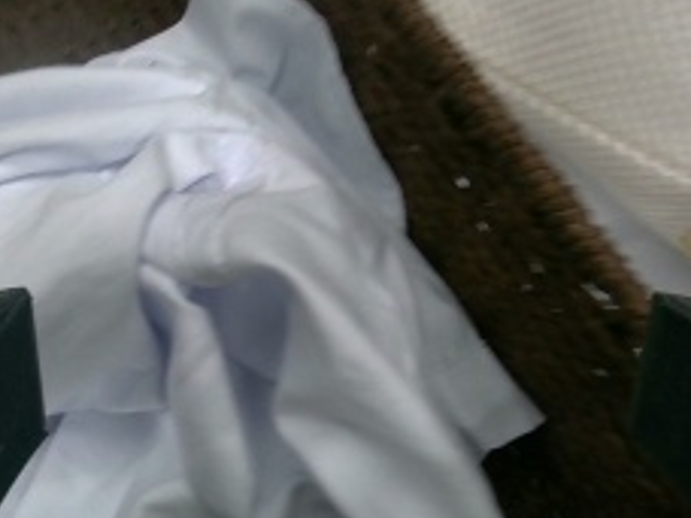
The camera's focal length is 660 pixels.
[INFO] the surface at 647,19 range from camera: 20.6 cm
[INFO] range to the surface at 556,19: 22.2 cm
[INFO] the surface at 534,477 z distance from camera: 21.8 cm
[INFO] depth of the surface at 525,455: 21.9 cm
[INFO] deeper object, the surface at 43,168 vs the surface at 525,110: The surface at 525,110
[INFO] the surface at 547,501 distance from viewpoint: 21.6 cm
[INFO] Euclidean the surface at 43,168–the surface at 534,477: 17.9 cm
